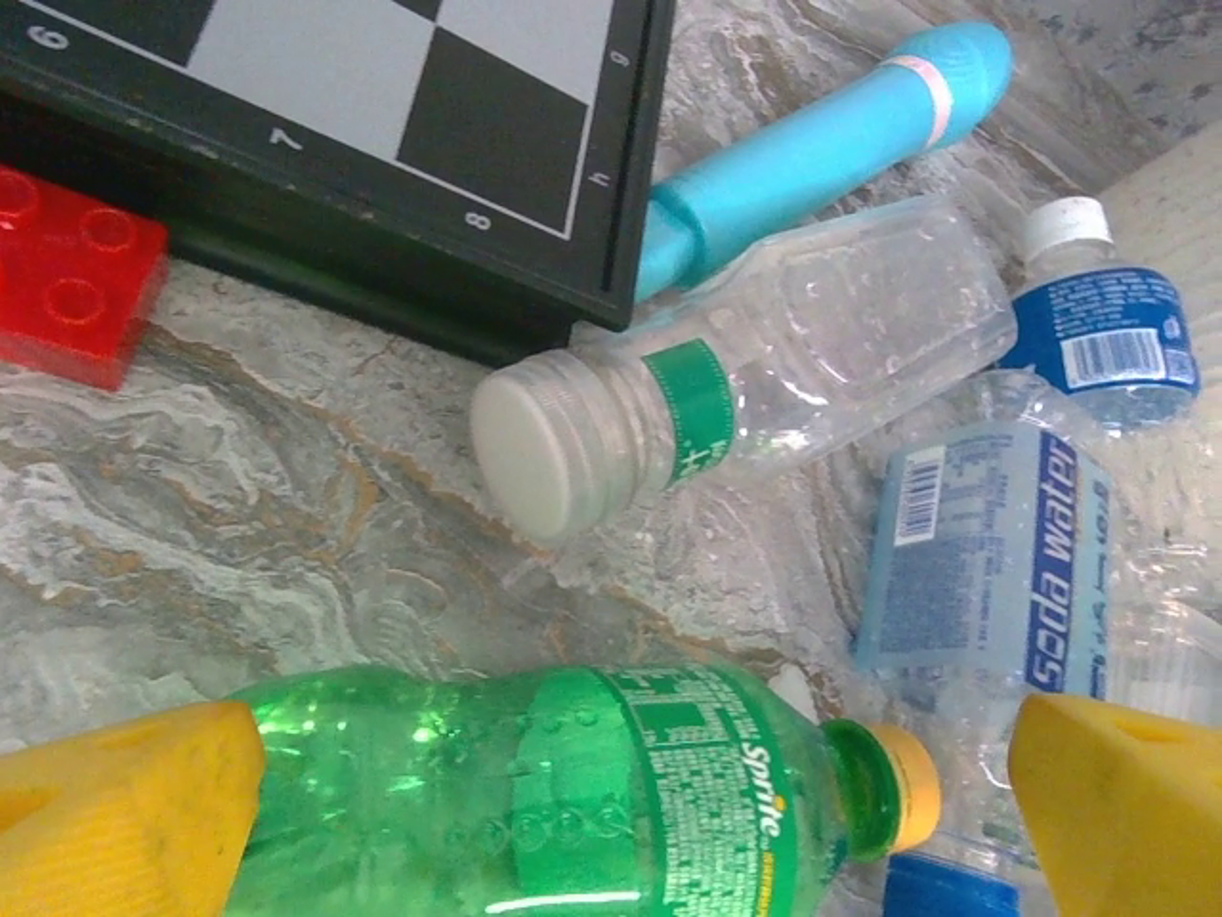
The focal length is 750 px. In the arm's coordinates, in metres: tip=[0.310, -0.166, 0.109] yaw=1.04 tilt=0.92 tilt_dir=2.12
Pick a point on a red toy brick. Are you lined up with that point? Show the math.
Red toy brick: pixel (83, 262)
Where the gripper would land, going straight down: (519, 735)
Gap right in the image ≈ -0.077 m
Gap up in the image ≈ 0.084 m
Image right, in the arm's axes = (cos(yaw), sin(yaw)) = (cos(1.04), sin(1.04)) = (0.506, 0.862)
Image up, in the arm's axes = (-sin(yaw), cos(yaw)) = (-0.862, 0.506)
Move = gap right × image right + gap up × image up = -0.077 × (0.506, 0.862) + 0.084 × (-0.862, 0.506) = (-0.111, -0.024) m
Goal = tip + move = (0.310, -0.166) + (-0.111, -0.024) = (0.199, -0.190) m
Length of the move = √((-0.111)² + (-0.024)²) = 0.114 m
Lined up (within 0.02 m)? 0.114 ≥ 0.02, so no
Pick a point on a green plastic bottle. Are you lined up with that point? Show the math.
Green plastic bottle: pixel (652, 791)
Where the gripper would land, going straight down: (519, 735)
Gap right in the image ≈ 0.023 m
Gap up in the image ≈ -0.009 m
Image right, in the arm's axes = (cos(yaw), sin(yaw)) = (cos(1.04), sin(1.04)) = (0.506, 0.862)
Image up, in the arm's axes = (-sin(yaw), cos(yaw)) = (-0.862, 0.506)
Move = gap right × image right + gap up × image up = 0.023 × (0.506, 0.862) + (-0.009) × (-0.862, 0.506) = (0.019, 0.015) m
Goal = tip + move = (0.310, -0.166) + (0.019, 0.015) = (0.329, -0.151) m
Length of the move = √(0.019² + 0.015²) = 0.024 m
Lined up (within 0.02 m)? 0.024 ≥ 0.02, so no
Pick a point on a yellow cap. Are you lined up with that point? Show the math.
Yellow cap: pixel (909, 759)
Where the gripper would land, going straight down: (519, 735)
Gap right in the image ≈ 0.106 m
Gap up in the image ≈ -0.007 m
Image right, in the arm's axes = (cos(yaw), sin(yaw)) = (cos(1.04), sin(1.04)) = (0.506, 0.862)
Image up, in the arm's axes = (-sin(yaw), cos(yaw)) = (-0.862, 0.506)
Move = gap right × image right + gap up × image up = 0.106 × (0.506, 0.862) + (-0.007) × (-0.862, 0.506) = (0.060, 0.088) m
Goal = tip + move = (0.310, -0.166) + (0.060, 0.088) = (0.370, -0.078) m
Length of the move = √(0.060² + 0.088²) = 0.107 m
Lined up (within 0.02 m)? 0.107 ≥ 0.02, so no
